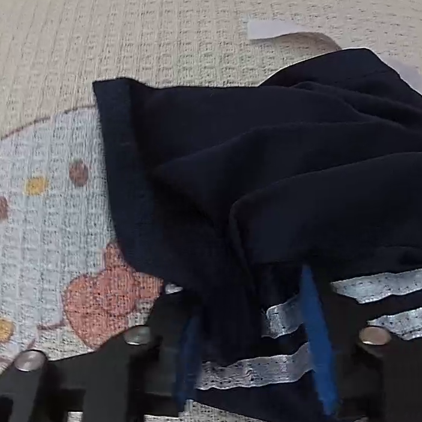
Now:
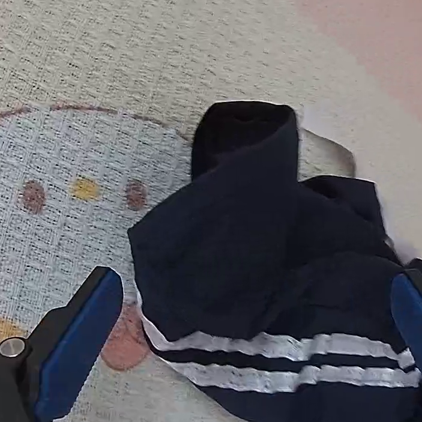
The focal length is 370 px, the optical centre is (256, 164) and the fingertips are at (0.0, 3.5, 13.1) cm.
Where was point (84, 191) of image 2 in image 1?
[36, 188]
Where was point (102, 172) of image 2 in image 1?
[47, 167]
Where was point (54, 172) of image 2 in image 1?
[12, 183]
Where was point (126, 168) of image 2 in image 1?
[66, 155]
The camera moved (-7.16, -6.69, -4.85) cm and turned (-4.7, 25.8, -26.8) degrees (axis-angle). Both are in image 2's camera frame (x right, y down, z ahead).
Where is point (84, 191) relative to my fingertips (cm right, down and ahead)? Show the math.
Match in image 1: (36, 188)
Lens distortion: too large to triangulate
Estimated depth ≈ 13.4 cm
Right of the camera ≈ -6.7 cm
Down from the camera ≈ 1.1 cm
Offset = (right, down, depth) - fingertips = (-6.7, 1.1, 13.4) - (0.0, 3.5, 13.1) = (-6.7, -2.4, 0.3) cm
Between the fingers? no
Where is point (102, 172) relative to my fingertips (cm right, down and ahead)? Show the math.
Match in image 1: (47, 167)
Lens distortion: too large to triangulate
Estimated depth ≈ 13.9 cm
Right of the camera ≈ -6.1 cm
Down from the camera ≈ 0.3 cm
Offset = (right, down, depth) - fingertips = (-6.1, 0.3, 13.9) - (0.0, 3.5, 13.1) = (-6.1, -3.2, 0.8) cm
Between the fingers? no
